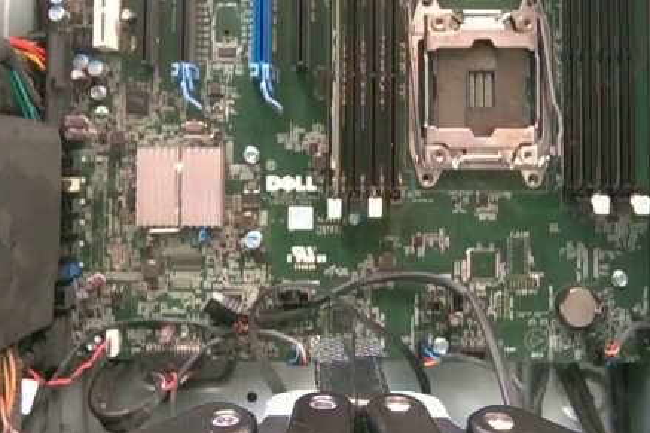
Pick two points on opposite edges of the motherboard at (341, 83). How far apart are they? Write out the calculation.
Actual size ≈ 31.1 cm
Opposite edges: (71, 87), (645, 79)
Apparent size = √((645 − 71)² + (87 − 79)²) = 574 px
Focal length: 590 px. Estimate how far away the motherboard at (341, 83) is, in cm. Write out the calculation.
Distance from the camera = focal length × actual size ÷ apparent size = 590 × 31.1 ÷ 574 = 32.0 cm
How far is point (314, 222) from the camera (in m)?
0.314
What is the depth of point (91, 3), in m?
0.318
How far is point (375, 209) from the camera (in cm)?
29.6
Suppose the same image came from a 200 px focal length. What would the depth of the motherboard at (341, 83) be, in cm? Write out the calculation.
Distance from the camera = focal length × actual size ÷ apparent size = 200 × 31.1 ÷ 574 = 10.8 cm
